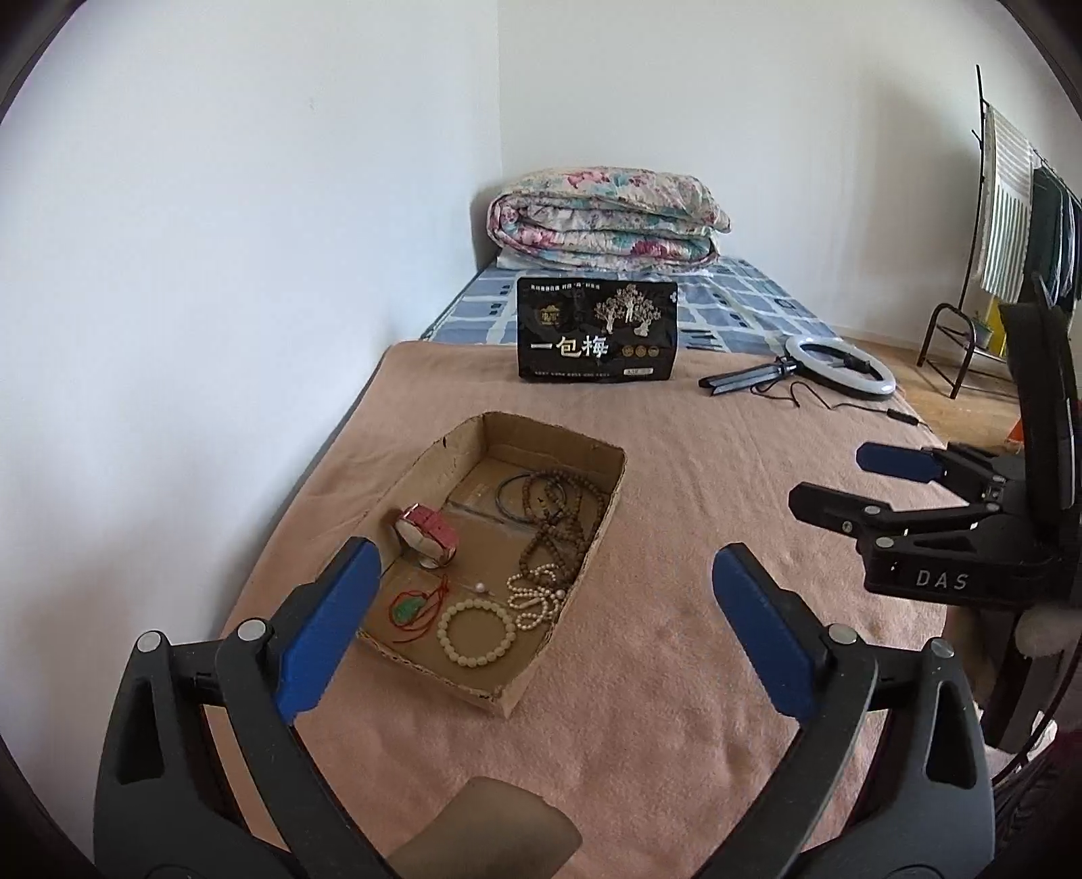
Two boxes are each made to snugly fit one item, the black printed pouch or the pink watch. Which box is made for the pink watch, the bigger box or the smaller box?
the smaller box
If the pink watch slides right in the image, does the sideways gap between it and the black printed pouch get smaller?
yes
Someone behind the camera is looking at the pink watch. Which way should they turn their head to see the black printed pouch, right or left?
right
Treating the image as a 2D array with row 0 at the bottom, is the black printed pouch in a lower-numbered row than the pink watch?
no
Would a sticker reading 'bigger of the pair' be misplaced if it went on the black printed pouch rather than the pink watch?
no
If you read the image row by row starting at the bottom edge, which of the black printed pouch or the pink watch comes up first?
the pink watch
